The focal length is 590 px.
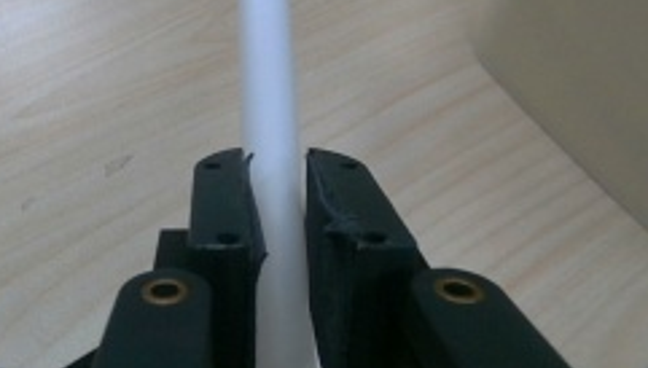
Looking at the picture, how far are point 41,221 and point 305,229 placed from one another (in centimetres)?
11.7

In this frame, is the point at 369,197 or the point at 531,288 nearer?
the point at 369,197

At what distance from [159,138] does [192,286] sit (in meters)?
0.137

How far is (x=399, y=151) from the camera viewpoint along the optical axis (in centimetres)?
21.1

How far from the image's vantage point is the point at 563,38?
0.651ft

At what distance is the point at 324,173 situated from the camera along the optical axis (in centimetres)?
9.8

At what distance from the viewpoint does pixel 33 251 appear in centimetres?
17.2

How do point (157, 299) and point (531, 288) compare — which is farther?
point (531, 288)

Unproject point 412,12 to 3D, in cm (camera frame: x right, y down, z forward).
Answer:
(3.6, -7.1, 24.8)

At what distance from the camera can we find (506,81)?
0.748 feet

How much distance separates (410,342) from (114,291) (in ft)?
0.396

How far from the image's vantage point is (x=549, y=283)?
7.65 inches

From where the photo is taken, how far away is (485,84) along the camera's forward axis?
0.761ft

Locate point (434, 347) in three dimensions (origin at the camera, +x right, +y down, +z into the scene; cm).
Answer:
(1.2, 1.8, 6.7)

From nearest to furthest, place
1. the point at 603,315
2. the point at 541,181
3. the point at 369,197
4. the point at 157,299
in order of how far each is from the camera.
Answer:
1. the point at 157,299
2. the point at 369,197
3. the point at 603,315
4. the point at 541,181

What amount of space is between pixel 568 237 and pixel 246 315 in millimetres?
154

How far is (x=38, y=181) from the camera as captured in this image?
18.4cm
